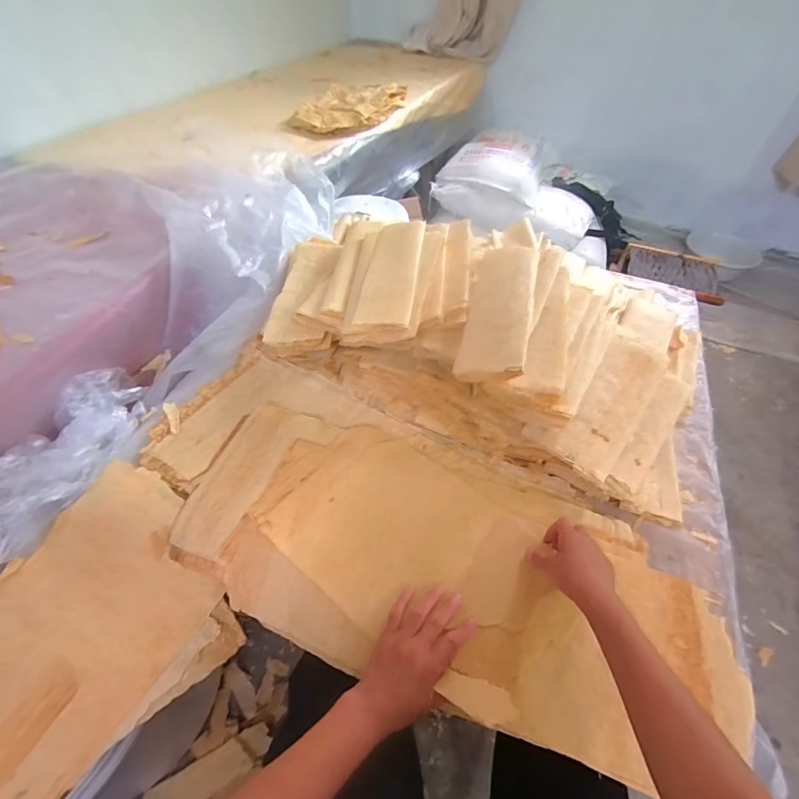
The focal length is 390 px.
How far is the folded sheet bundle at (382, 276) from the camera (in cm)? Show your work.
Endpoints: (395, 223), (373, 343)
Actual size ≈ 21.6 cm
Apparent size = √((395 − 373)² + (343 − 223)²) = 122 px
Depth = focal length × actual size / apparent size = 390 × 21.6 / 122 = 69.0 cm
